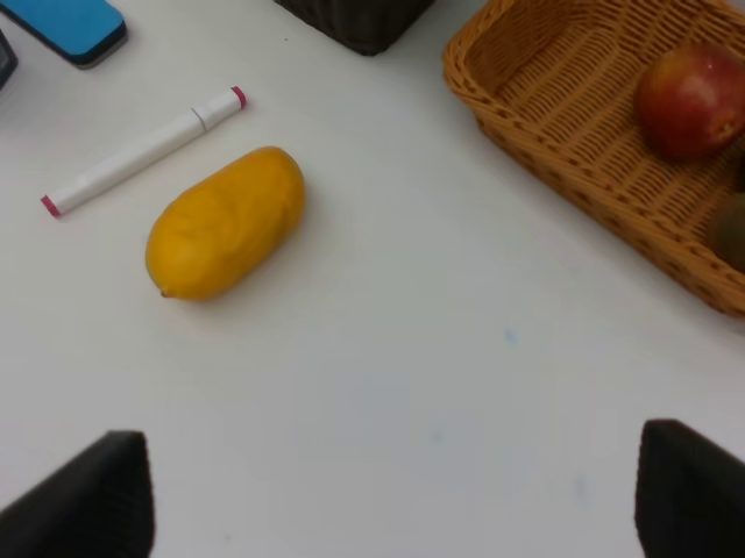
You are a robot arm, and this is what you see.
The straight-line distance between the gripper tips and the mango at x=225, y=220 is 0.31 m.
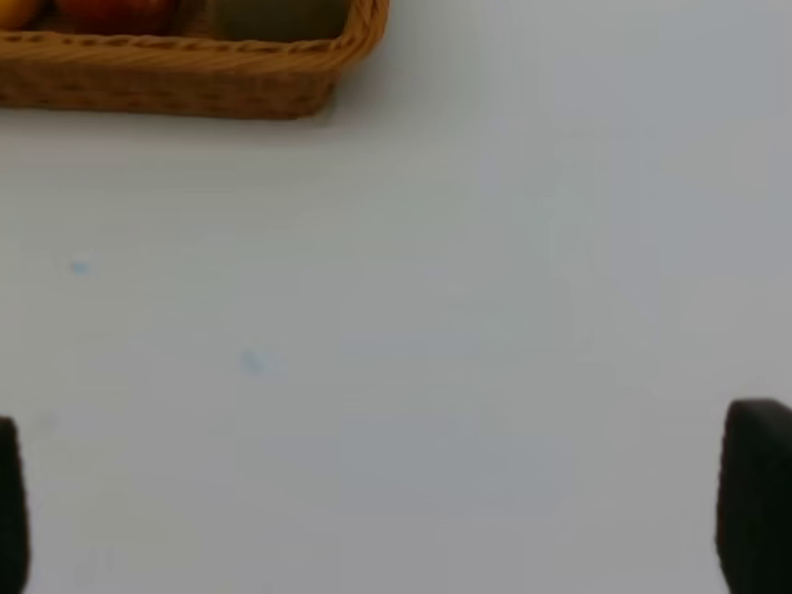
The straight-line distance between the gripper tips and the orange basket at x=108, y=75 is 0.43 m.
